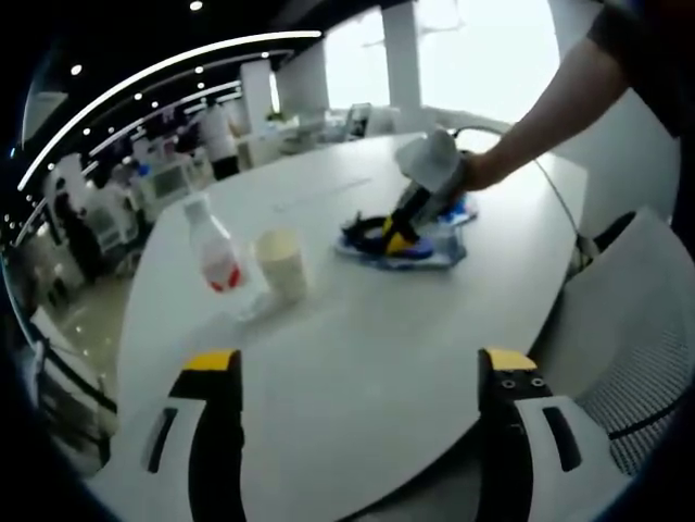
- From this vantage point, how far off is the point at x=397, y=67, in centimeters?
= 229
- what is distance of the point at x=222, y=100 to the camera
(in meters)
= 3.86
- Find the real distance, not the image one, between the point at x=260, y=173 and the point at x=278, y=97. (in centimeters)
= 583
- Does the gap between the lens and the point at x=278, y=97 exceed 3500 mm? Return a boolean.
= true
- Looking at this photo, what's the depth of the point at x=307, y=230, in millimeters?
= 462
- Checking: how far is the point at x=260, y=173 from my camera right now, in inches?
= 34
